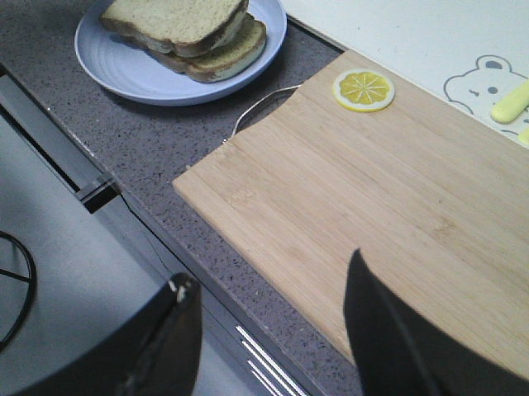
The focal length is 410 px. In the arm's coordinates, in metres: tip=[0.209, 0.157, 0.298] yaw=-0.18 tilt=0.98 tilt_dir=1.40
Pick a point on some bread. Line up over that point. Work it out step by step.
Bread: pixel (186, 28)
Where the gripper would land: below the image
Error right in the image ~ -0.078 m
Error up in the image ~ 0.319 m
Image right, in the arm's axes = (cos(yaw), sin(yaw)) = (cos(-0.18), sin(-0.18)) = (0.984, -0.179)
Image up, in the arm's axes = (-sin(yaw), cos(yaw)) = (0.179, 0.984)
Move = error right * image right + error up * image up = -0.078 * (0.984, -0.179) + 0.319 * (0.179, 0.984) = (-0.020, 0.328) m
Goal = tip + move = (0.209, 0.157) + (-0.020, 0.328) = (0.189, 0.485) m
Length of the move = sqrt((-0.020)**2 + 0.328**2) = 0.329 m
Lined up before the move (within 0.02 m)? 0.329 >= 0.02, so no
